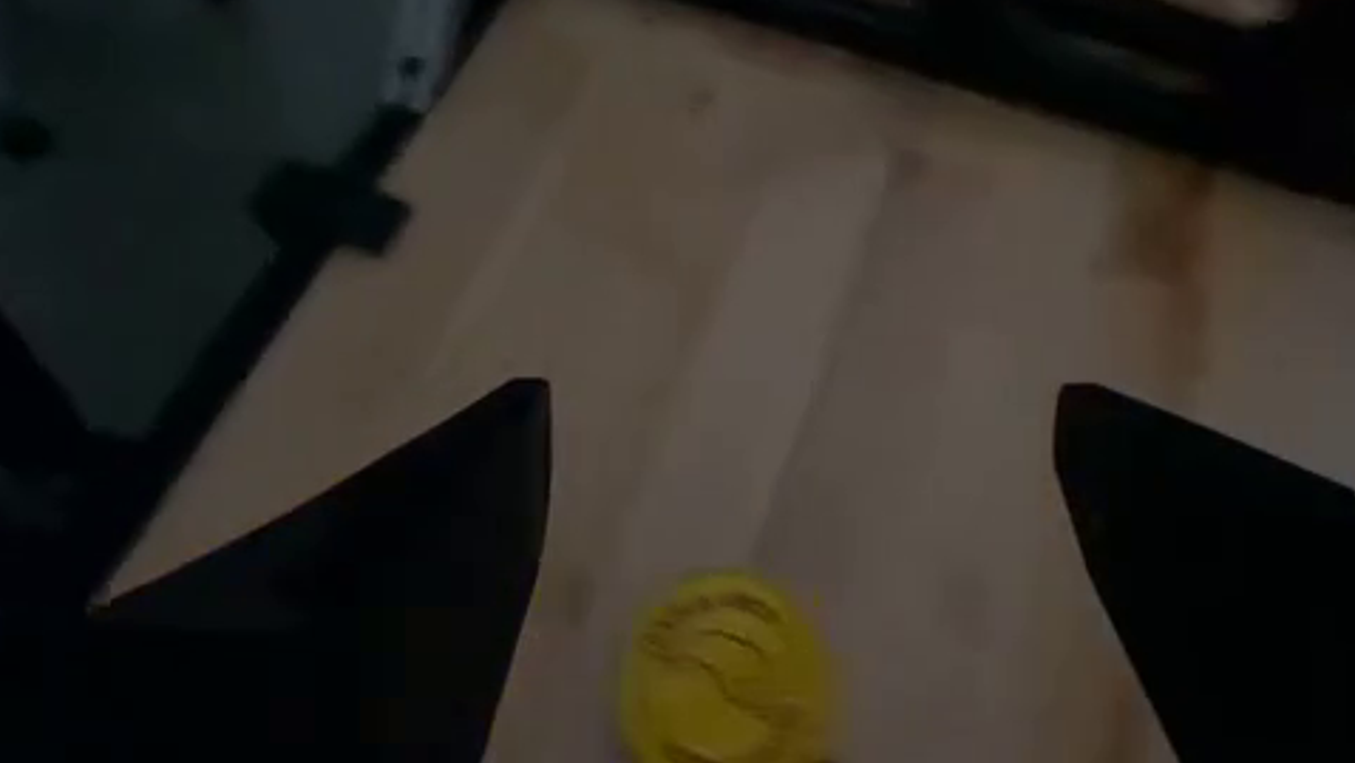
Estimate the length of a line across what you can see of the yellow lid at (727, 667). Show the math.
Real span: about 4.6 cm
Edges: (622, 667), (829, 667)
Apparent span = 829 - 622 = 207 px
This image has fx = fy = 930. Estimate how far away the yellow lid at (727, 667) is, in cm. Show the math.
Distance from the camera = focal length * real span / apparent span = 930 * 4.6 / 207 = 20.7 cm
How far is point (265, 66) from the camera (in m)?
1.499
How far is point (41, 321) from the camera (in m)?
1.239
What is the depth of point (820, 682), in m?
0.205
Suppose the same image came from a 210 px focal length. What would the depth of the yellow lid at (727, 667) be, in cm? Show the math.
Distance from the camera = focal length * real span / apparent span = 210 * 4.6 / 207 = 4.7 cm
